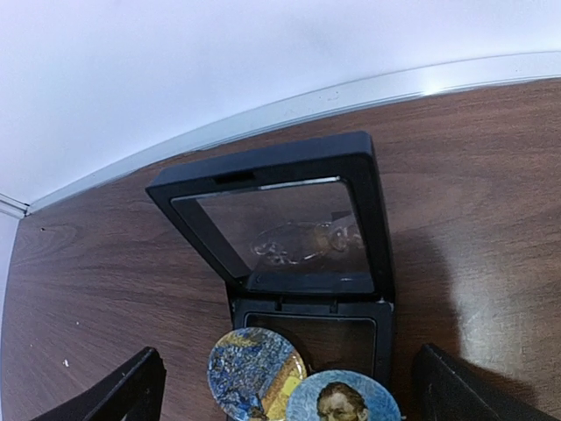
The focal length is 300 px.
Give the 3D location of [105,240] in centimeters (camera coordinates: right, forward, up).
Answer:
(-14.9, 21.5, -2.7)

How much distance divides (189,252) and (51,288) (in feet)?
0.75

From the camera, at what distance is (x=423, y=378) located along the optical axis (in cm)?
8.2

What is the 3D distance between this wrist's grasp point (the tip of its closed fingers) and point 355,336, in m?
0.03

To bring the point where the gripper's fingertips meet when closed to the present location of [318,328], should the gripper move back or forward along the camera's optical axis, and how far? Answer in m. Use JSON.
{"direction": "forward", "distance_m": 0.024}

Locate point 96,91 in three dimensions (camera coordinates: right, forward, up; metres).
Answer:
(-0.144, 0.184, 0.089)

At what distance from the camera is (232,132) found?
20.5 centimetres

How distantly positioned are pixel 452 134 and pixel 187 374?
0.18 metres

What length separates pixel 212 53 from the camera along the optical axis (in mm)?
159

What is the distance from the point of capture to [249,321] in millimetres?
121

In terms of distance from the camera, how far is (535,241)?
0.09m

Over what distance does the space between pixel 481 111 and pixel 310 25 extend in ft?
0.32

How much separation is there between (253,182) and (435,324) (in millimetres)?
85

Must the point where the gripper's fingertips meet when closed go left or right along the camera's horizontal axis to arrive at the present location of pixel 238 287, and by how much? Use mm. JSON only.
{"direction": "left", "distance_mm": 20}

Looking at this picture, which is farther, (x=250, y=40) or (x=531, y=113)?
(x=250, y=40)

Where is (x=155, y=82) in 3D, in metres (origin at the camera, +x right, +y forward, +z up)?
(-0.089, 0.180, 0.087)

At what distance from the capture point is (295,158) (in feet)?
0.21

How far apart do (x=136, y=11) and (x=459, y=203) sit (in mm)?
188

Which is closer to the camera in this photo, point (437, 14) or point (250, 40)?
point (437, 14)

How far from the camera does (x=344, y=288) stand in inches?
4.02

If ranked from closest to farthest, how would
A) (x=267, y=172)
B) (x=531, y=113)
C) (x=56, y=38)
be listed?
(x=267, y=172) → (x=531, y=113) → (x=56, y=38)

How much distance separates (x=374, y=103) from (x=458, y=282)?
0.360 ft

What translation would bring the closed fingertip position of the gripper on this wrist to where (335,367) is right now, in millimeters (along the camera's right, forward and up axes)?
(19, 15, -9)

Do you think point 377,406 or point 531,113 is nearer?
point 377,406

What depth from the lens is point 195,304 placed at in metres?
0.15

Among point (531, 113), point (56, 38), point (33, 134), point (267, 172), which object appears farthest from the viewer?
point (33, 134)

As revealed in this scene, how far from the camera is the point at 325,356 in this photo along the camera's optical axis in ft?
0.36
